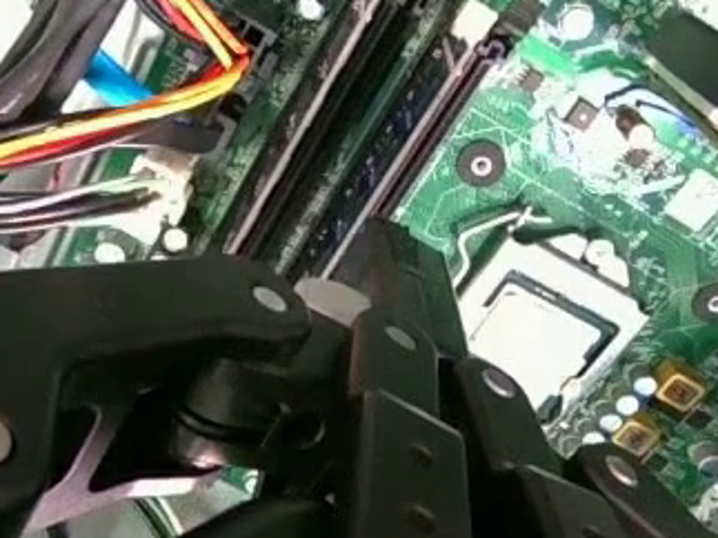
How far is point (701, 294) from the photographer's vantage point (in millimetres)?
236

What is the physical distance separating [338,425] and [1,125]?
0.10 m

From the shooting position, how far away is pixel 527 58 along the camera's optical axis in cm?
20.9

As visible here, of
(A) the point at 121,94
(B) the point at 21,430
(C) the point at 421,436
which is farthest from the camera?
(A) the point at 121,94

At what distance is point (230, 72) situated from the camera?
0.18 metres

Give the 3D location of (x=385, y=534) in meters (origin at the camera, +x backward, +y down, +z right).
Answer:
(-0.079, 0.024, 0.002)

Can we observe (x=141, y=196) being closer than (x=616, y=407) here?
Yes

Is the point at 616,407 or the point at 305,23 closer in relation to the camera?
the point at 305,23

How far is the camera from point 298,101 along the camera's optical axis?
200mm

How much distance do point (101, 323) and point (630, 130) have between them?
14.9cm

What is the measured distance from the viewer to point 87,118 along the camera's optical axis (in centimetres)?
16.8

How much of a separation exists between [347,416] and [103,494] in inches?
1.23

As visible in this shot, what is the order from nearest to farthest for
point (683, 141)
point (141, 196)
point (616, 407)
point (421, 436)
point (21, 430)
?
point (21, 430), point (421, 436), point (141, 196), point (683, 141), point (616, 407)

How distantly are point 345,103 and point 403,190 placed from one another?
0.086 feet

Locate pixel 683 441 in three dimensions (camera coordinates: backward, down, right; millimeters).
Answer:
(-259, 51, 95)

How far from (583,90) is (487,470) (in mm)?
128

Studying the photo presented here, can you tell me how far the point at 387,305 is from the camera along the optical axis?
0.461 ft

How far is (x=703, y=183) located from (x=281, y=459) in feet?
0.50

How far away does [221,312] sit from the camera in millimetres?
109

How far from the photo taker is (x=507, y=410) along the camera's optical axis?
0.13 metres

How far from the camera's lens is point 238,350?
0.360ft

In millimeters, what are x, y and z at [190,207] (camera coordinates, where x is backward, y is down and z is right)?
(-222, -15, -43)
